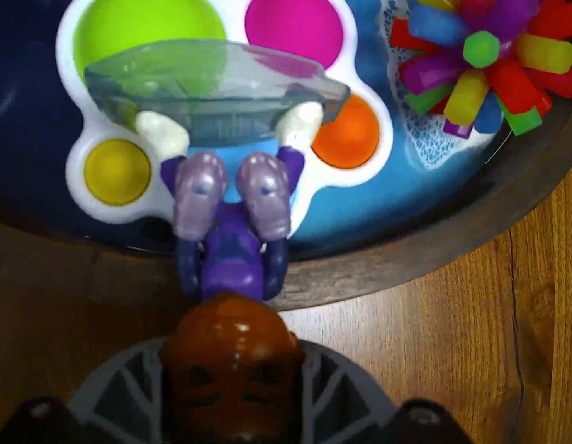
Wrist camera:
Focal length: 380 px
Query: How far is the purple figurine at pixel [227, 253] away from the spot at pixel [564, 163]? [centimeters]
Result: 15.2
Query: Please tell me the depth of the purple figurine at pixel [227, 253] as seen from the camera. [centimeters]
Result: 9.5
Query: Is the spot at pixel [141, 373] nearer to the camera than the spot at pixel [564, 163], or the other way round?
Result: spot at pixel [141, 373]
Query: Distance from camera: which is greater, the spot at pixel [24, 313] or the spot at pixel [17, 243]?
Result: spot at pixel [24, 313]
